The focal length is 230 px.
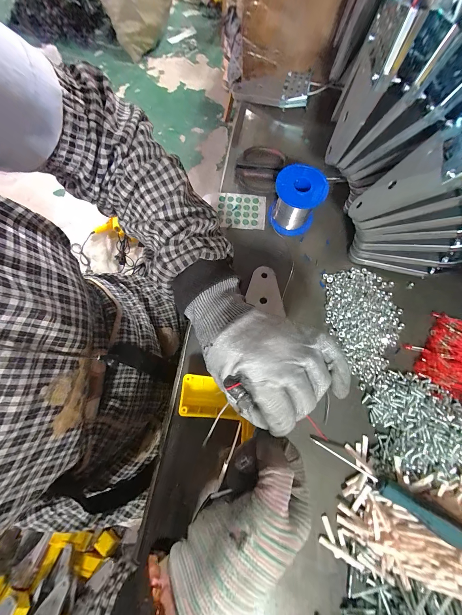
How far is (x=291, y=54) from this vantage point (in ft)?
1.27

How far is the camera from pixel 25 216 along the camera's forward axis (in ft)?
0.57

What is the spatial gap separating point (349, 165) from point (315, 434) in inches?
12.59

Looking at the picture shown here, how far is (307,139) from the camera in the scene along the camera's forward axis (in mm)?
392

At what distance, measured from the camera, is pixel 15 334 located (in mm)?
161

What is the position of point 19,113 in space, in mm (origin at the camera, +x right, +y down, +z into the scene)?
(-150, -138, 167)

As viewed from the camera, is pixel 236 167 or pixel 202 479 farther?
pixel 236 167

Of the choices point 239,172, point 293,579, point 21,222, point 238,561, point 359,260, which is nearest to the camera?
point 238,561

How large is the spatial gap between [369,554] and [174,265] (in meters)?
0.34

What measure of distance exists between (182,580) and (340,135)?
41.0 centimetres

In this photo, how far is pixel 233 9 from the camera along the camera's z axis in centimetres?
90.0

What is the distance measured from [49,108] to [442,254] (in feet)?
1.34

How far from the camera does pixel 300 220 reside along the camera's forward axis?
1.065 feet

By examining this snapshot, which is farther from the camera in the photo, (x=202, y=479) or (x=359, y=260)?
(x=359, y=260)

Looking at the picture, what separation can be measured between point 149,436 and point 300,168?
17.58 inches

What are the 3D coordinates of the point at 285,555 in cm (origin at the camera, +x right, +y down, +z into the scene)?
(3.6, 16.4, 15.7)

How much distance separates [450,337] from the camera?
29.9 cm

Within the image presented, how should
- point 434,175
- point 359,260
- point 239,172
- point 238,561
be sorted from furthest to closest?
point 239,172, point 359,260, point 434,175, point 238,561

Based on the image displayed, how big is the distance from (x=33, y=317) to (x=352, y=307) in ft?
1.06

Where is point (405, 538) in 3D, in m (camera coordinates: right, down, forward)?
(0.174, 0.230, 0.234)

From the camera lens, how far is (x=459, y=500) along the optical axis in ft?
0.78

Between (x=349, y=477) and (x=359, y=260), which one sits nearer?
(x=349, y=477)

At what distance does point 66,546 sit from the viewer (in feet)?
2.64
